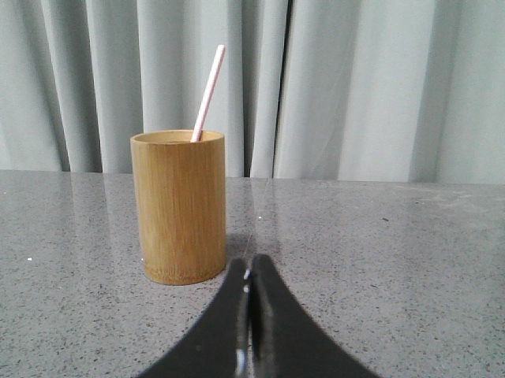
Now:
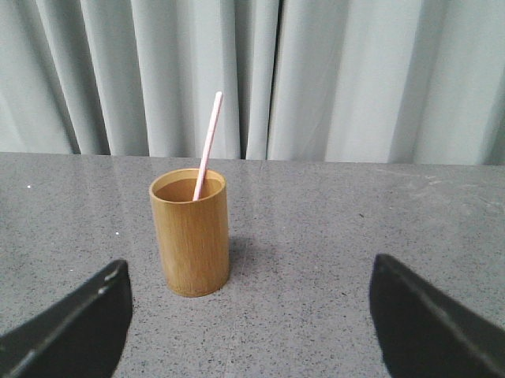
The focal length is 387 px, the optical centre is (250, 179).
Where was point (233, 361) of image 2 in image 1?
hidden
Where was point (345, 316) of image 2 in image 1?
[378, 308]
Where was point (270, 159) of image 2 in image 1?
[276, 177]
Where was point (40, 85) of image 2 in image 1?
[36, 95]
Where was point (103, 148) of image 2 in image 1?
[96, 167]
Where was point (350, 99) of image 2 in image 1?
[363, 112]
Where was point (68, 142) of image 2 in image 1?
[58, 160]
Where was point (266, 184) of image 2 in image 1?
[272, 194]
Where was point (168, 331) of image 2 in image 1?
[139, 318]
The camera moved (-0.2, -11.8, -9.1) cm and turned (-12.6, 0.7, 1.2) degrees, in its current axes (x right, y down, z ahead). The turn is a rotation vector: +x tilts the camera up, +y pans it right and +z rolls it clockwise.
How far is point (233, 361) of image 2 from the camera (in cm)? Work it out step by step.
Match in image 1: hidden, so can't triangulate
Depth ≈ 37.6 cm
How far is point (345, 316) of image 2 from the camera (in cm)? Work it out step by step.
Match in image 1: (378, 308)
Lens distortion: small
Corrected for the turn = (378, 308) rotated by (12.6, -0.7, -1.2) degrees = (369, 216)
Shift in y = 216 − 316 = -100 px
Pixels from centre = 216 − 179 = 37 px
Depth = (focal length × move down − pixels from centre × move ahead) / shift = (387 × (-11.8) − 37 × (-9.1)) / (-100) = (-4566.6 − (-336.7)) / (-100) = -4229.9 / (-100) = 42.3 cm
